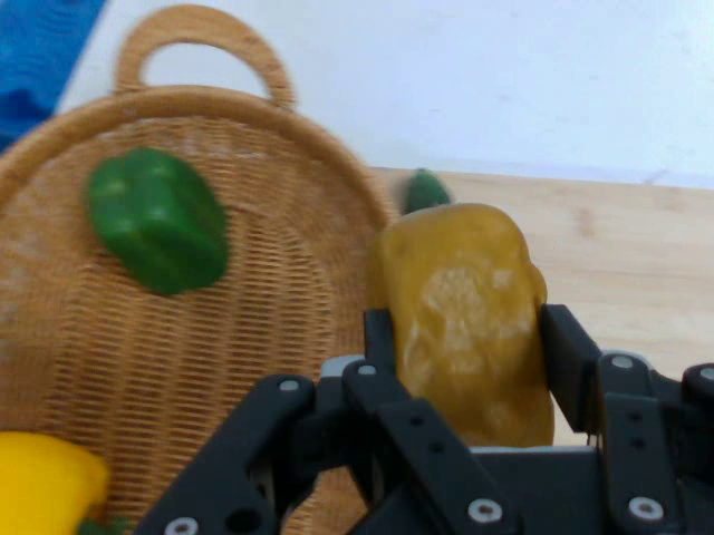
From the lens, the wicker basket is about 43 cm away.
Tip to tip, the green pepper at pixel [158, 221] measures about 10 cm.
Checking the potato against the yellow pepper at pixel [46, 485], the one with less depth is the potato.
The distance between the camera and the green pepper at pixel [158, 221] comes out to 38 cm.
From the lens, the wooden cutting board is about 48 cm away.
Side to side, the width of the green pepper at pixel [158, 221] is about 7 cm.
